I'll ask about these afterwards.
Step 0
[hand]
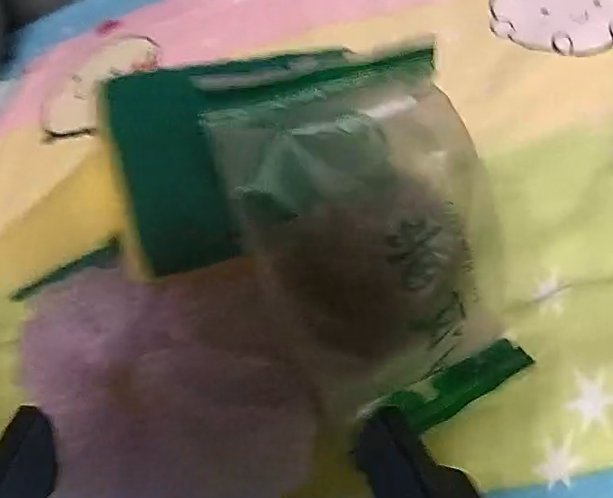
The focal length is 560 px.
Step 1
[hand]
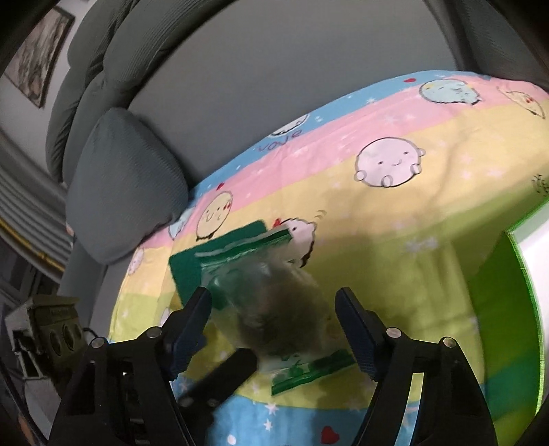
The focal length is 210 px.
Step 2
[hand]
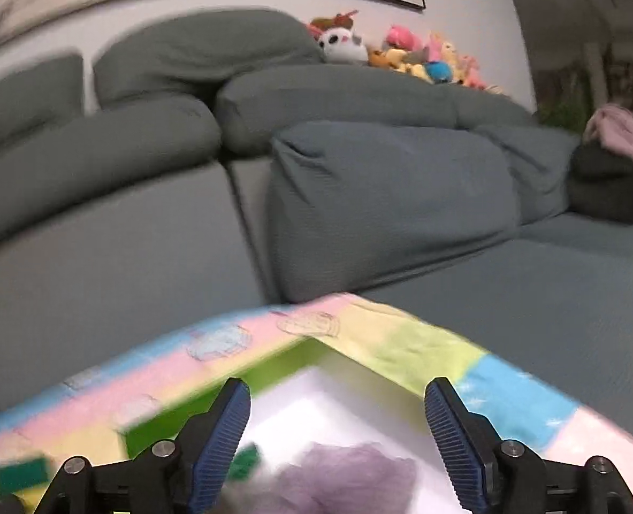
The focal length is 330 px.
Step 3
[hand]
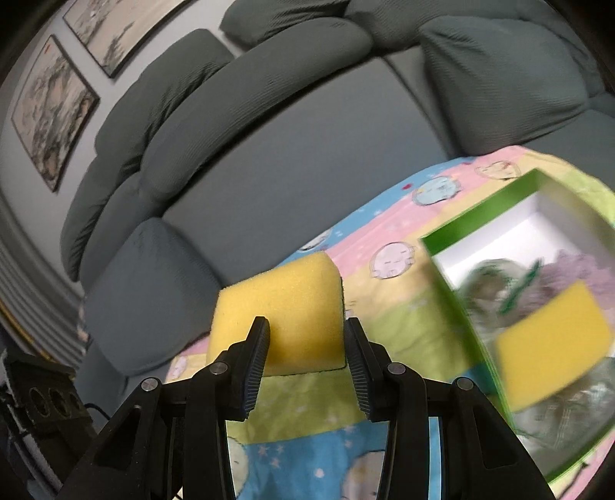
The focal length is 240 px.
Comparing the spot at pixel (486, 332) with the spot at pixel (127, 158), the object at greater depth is the spot at pixel (127, 158).
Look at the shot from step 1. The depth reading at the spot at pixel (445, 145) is 143 millimeters.
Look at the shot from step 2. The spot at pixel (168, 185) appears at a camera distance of 611 millimeters.
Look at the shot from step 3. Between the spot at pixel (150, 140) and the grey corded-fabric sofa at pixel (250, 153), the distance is 314 millimeters.
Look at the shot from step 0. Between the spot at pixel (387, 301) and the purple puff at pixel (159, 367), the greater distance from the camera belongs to the purple puff at pixel (159, 367).
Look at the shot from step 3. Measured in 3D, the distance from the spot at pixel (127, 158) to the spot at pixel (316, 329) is 752 millimeters.
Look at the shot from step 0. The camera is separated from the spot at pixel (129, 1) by 420 millimeters.
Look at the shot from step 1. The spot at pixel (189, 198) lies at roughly 527 millimeters from the camera.
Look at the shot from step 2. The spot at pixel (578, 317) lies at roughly 360 millimeters from the camera.
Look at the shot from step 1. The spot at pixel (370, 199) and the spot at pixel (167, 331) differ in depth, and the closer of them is the spot at pixel (167, 331).
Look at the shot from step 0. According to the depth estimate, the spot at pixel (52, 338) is 176 millimeters from the camera.
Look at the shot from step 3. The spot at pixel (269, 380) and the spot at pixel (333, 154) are 486 millimeters apart.
